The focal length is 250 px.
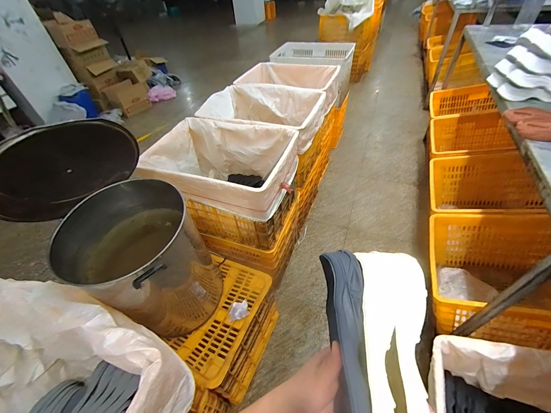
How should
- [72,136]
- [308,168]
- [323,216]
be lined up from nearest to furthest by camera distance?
[72,136]
[308,168]
[323,216]

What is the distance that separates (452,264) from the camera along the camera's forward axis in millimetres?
1402

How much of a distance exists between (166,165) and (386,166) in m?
1.88

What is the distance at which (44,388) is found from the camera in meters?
0.85

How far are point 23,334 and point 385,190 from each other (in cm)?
219.0

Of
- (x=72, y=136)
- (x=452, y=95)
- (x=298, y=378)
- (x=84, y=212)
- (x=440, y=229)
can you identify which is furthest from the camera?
(x=452, y=95)

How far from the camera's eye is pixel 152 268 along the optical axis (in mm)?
644

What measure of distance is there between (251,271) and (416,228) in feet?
4.15

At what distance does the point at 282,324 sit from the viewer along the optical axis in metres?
1.38

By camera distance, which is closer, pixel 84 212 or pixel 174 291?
pixel 84 212

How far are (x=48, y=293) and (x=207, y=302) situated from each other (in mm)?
544

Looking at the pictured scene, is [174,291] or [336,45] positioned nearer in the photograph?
[174,291]

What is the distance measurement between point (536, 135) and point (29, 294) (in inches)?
64.17

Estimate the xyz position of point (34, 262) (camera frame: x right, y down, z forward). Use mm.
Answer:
(-1910, 447, 1968)

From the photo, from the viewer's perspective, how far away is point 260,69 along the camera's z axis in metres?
2.04

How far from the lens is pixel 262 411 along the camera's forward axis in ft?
1.01

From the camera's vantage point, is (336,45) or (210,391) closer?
(210,391)

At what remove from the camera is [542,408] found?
81.0cm

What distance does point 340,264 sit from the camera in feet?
0.98

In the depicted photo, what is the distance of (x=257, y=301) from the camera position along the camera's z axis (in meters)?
1.05

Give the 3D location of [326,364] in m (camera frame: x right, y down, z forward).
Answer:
(0.060, 0.185, 0.290)

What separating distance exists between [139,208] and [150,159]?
0.36 meters

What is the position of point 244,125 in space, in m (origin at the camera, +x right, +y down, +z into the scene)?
(-0.164, -0.433, 1.329)
